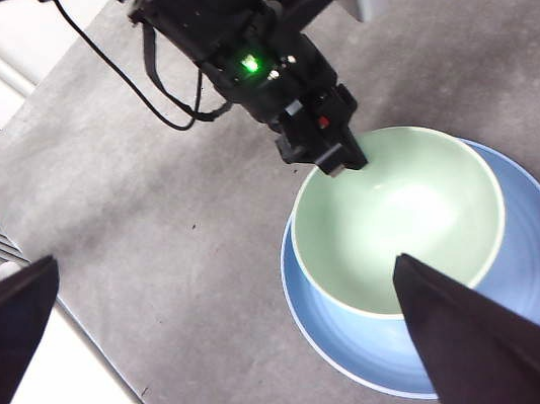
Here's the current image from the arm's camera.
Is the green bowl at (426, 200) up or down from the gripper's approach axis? down
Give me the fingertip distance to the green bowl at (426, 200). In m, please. 0.285
